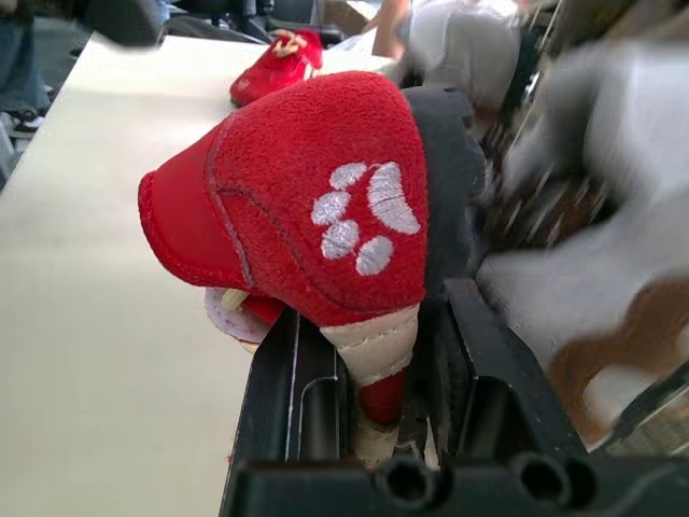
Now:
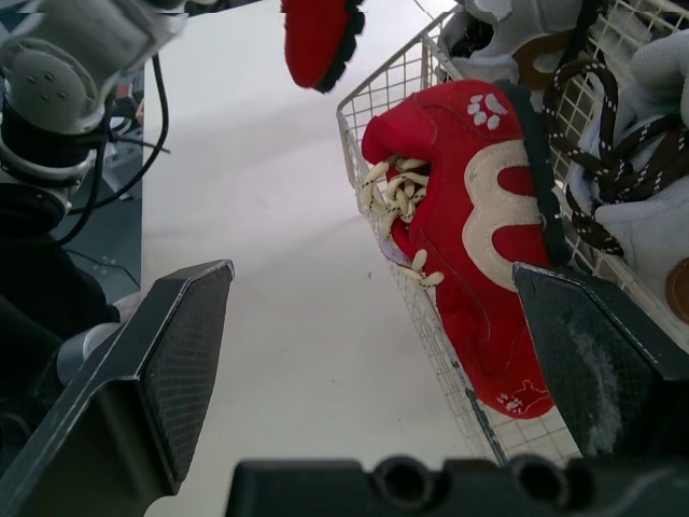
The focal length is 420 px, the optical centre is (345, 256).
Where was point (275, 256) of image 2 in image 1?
[139, 273]
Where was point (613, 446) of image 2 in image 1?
on the gripper
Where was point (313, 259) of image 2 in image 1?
[184, 287]
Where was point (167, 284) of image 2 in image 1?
on the gripper
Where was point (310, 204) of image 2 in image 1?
hidden
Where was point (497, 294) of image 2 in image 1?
hidden
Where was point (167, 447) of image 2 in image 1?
on the gripper
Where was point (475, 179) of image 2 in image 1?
hidden
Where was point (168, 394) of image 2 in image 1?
on the gripper
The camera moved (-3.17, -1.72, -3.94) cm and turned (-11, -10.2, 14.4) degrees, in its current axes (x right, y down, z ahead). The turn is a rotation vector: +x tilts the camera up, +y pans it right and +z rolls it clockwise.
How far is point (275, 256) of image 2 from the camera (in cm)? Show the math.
Match in image 1: (139, 273)
Lens distortion: small
With the camera's turn undone = (139, 273) rotated by (11, 10.2, -14.4) degrees = (225, 233)
Shift in x = 225 - 275 = -50 px
Pixels from centre = 225 - 345 = -120 px
Depth = (focal length × move right - pixels from centre × move ahead) / shift = (420 × (-3.17) - (-120) × (-3.94)) / (-50) = (-1331.4 - 472.8) / (-50) = -1804.2 / (-50) = 36.1 cm
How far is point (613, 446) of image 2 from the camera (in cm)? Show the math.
Match in image 1: it moves with the camera, so can't triangulate
Depth by eye ≈ 6.6 cm
